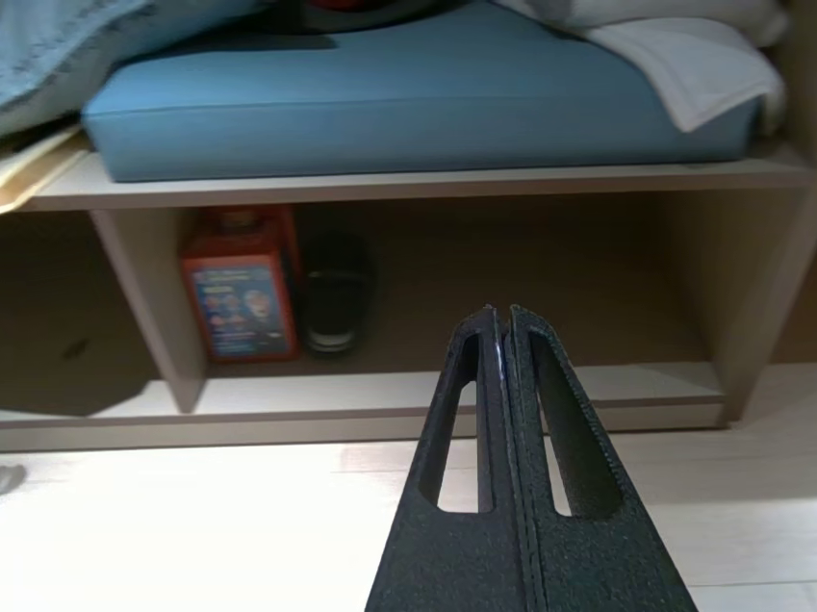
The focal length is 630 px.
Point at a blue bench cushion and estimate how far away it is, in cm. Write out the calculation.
Pixel: (459, 89)
Edge pixels: (95, 98), (646, 79)
Span in the image = √((646 − 95)² + (98 − 79)²) = 551 px
Physical span ≈ 58.0 cm
Depth = focal length × physical span ÷ span in the image = 630 × 58.0 ÷ 551 = 66.3 cm
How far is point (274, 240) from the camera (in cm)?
90.3
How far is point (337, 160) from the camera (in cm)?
68.1
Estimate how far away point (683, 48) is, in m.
0.655
